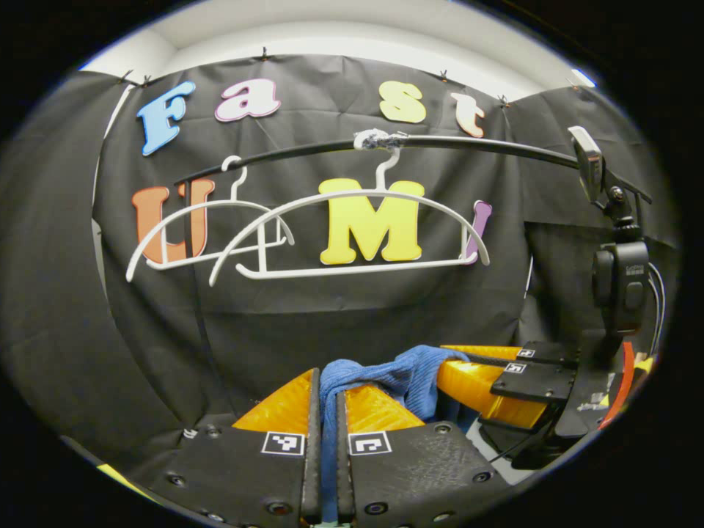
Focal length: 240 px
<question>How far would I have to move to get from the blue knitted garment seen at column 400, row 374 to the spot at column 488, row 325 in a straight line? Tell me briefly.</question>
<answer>87.2 centimeters or so.</answer>
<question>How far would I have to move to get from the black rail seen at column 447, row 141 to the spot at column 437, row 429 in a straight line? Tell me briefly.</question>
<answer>27.9 centimeters or so.</answer>
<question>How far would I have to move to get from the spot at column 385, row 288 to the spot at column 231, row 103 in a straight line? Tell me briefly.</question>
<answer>88.1 centimeters or so.</answer>
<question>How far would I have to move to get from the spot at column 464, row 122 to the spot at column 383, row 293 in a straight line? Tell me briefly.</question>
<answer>86.7 centimeters or so.</answer>
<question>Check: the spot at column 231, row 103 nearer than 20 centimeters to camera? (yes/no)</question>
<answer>No.</answer>
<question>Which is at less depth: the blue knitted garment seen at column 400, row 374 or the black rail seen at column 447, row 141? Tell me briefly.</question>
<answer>the blue knitted garment</answer>
